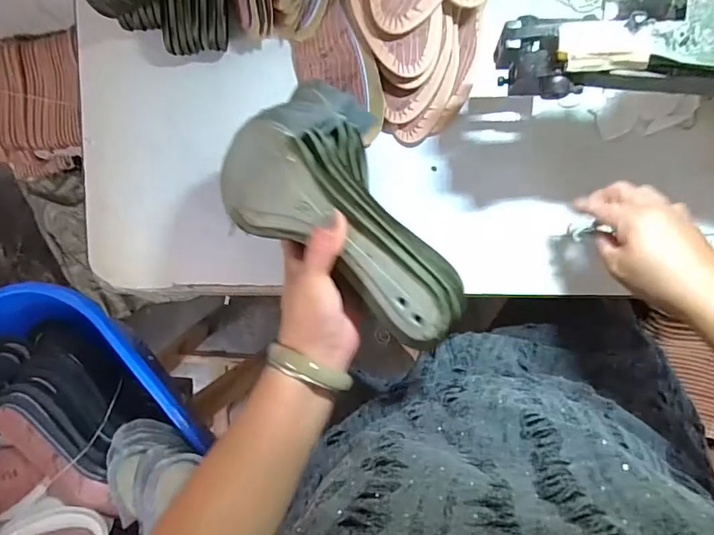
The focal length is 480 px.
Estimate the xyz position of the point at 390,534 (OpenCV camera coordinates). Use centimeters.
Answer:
(1.3, 10.6, 19.1)

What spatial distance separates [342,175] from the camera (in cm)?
35.1

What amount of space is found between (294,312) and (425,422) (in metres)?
0.125

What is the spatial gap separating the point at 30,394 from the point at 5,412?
37 millimetres

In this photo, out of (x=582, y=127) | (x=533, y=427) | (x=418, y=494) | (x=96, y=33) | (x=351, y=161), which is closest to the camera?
(x=418, y=494)

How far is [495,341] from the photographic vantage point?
49.9cm

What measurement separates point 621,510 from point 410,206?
14.61 inches

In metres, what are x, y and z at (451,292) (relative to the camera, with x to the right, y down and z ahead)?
(0.069, 0.018, 0.351)

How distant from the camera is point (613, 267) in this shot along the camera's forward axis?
0.382 metres

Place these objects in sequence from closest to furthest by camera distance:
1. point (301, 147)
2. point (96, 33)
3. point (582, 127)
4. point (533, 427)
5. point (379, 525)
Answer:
1. point (379, 525)
2. point (533, 427)
3. point (301, 147)
4. point (582, 127)
5. point (96, 33)

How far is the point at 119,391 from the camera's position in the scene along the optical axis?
2.254 ft

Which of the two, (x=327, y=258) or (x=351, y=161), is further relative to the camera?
(x=351, y=161)

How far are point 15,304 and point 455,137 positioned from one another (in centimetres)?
61.7

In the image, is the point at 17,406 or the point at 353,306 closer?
the point at 353,306

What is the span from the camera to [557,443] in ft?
0.864

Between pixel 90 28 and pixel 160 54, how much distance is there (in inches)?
3.36

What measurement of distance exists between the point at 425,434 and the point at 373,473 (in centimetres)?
8.2

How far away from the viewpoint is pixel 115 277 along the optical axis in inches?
22.60

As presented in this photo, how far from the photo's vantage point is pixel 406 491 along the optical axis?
8.71 inches

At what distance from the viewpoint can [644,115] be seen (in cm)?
48.1

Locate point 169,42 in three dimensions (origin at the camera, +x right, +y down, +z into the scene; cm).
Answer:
(-19.8, -23.8, 50.9)

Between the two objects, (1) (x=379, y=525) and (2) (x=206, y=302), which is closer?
(1) (x=379, y=525)

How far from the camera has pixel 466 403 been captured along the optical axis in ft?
1.092
